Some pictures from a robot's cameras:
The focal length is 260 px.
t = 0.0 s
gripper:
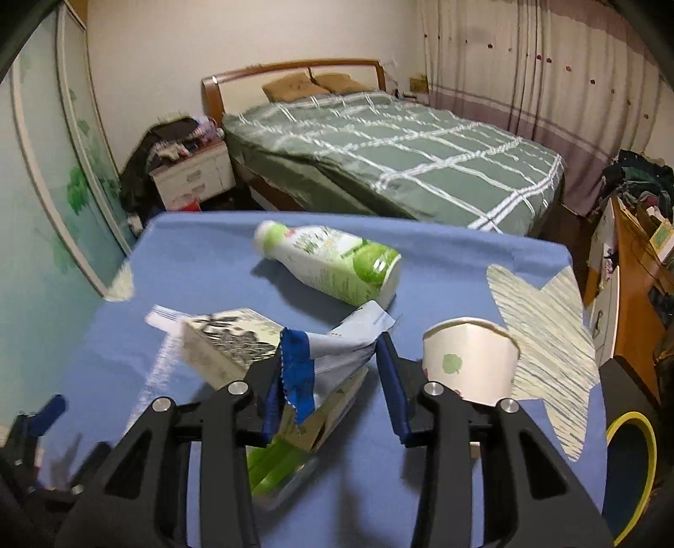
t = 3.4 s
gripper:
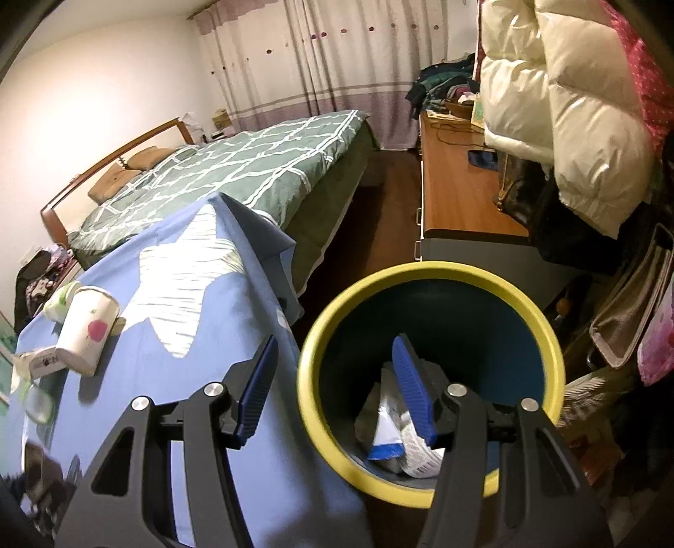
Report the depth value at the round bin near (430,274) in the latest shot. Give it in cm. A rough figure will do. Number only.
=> 26
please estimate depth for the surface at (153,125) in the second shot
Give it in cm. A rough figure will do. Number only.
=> 197
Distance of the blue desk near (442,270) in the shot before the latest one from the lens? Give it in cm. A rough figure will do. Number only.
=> 26
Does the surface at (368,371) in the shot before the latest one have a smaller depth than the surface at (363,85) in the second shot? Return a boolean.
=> true
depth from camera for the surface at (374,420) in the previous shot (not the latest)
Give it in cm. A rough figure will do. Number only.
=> 17
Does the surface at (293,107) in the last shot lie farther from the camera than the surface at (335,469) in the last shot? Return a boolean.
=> true
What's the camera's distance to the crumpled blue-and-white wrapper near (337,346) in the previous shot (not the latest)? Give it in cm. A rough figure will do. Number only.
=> 11
